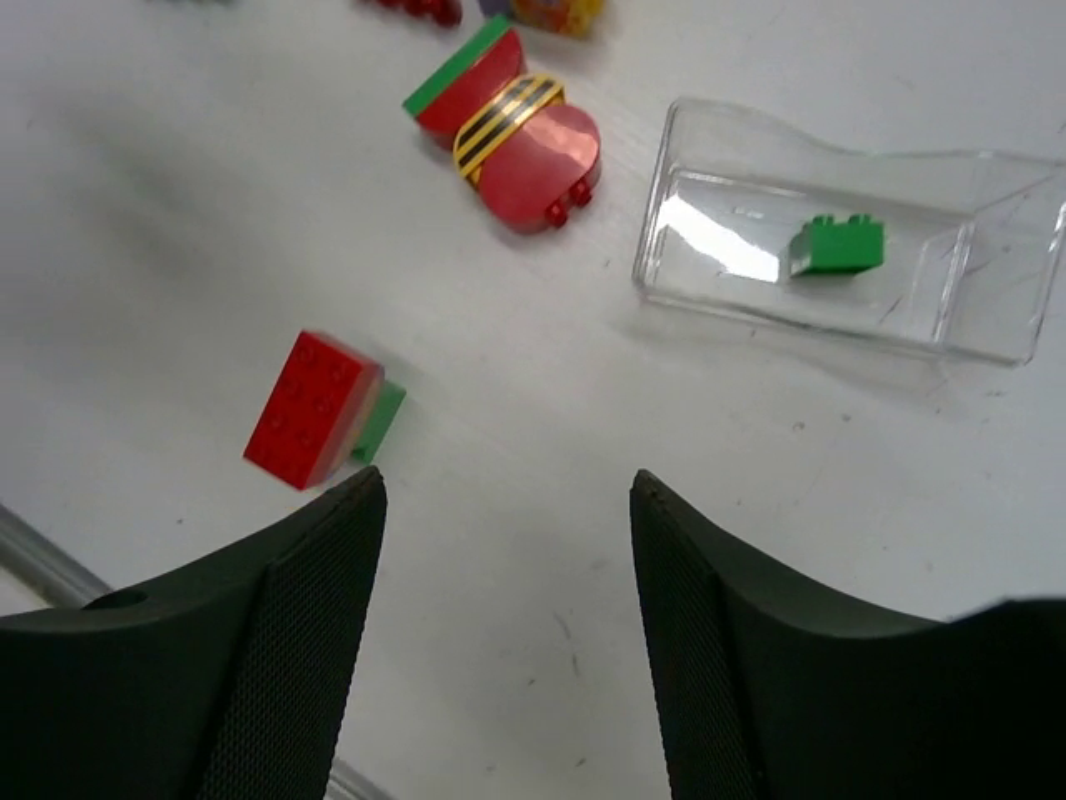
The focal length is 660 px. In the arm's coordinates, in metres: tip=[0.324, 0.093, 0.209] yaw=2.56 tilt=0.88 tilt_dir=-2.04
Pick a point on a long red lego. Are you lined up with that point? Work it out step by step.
Long red lego: at (323, 395)
Where the gripper would land if lowered straight down: (568, 436)
Offset right in the picture ≈ -0.099 m
Offset up in the picture ≈ 0.019 m
Picture right, in the arm's axes = (cos(yaw), sin(yaw)) = (cos(2.56), sin(2.56)) = (-0.836, 0.549)
Picture up, in the arm's axes = (-sin(yaw), cos(yaw)) = (-0.549, -0.836)
Move = offset right × picture right + offset up × picture up = -0.099 × (-0.836, 0.549) + 0.019 × (-0.549, -0.836) = (0.072, -0.070) m
Target = tip + move = (0.324, 0.093) + (0.072, -0.070) = (0.396, 0.023) m
Length of the move = √(0.072² + (-0.070)²) = 0.100 m
Lined up (within 0.02 m)? 0.100 ≥ 0.02, so no
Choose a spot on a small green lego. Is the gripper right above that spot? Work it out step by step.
Small green lego: at (826, 249)
Where the gripper would land if lowered straight down: (568, 436)
Offset right in the picture ≈ 0.118 m
Offset up in the picture ≈ 0.088 m
Picture right, in the arm's axes = (cos(yaw), sin(yaw)) = (cos(2.56), sin(2.56)) = (-0.836, 0.549)
Picture up, in the arm's axes = (-sin(yaw), cos(yaw)) = (-0.549, -0.836)
Move = offset right × picture right + offset up × picture up = 0.118 × (-0.836, 0.549) + 0.088 × (-0.549, -0.836) = (-0.147, -0.009) m
Target = tip + move = (0.324, 0.093) + (-0.147, -0.009) = (0.177, 0.084) m
Length of the move = √((-0.147)² + (-0.009)²) = 0.147 m
Lined up (within 0.02 m)? 0.147 ≥ 0.02, so no
